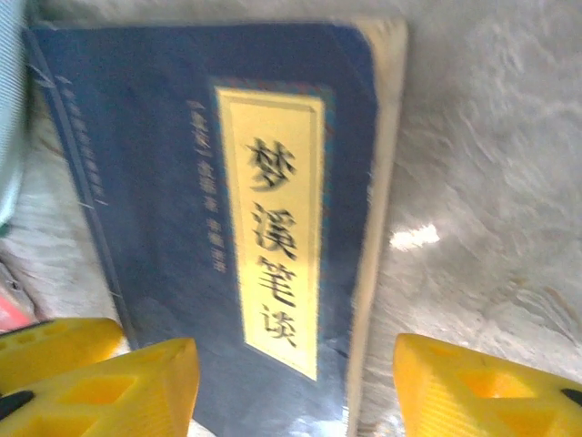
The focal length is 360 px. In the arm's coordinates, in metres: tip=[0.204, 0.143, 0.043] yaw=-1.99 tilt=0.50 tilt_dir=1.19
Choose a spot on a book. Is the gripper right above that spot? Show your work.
Book: at (229, 146)
Spot straight below the gripper: (335, 297)
Error right in the image ≈ -0.035 m
Error up in the image ≈ 0.045 m
Image right, in the arm's axes = (cos(yaw), sin(yaw)) = (cos(-1.99), sin(-1.99)) = (-0.407, -0.913)
Image up, in the arm's axes = (-sin(yaw), cos(yaw)) = (0.913, -0.407)
Move = error right × image right + error up × image up = -0.035 × (-0.407, -0.913) + 0.045 × (0.913, -0.407) = (0.055, 0.014) m
New position = tip + move = (0.204, 0.143) + (0.055, 0.014) = (0.259, 0.157) m
Distance to move = √(0.055² + 0.014²) = 0.057 m
Lined up (within 0.02 m)? 0.057 ≥ 0.02, so no
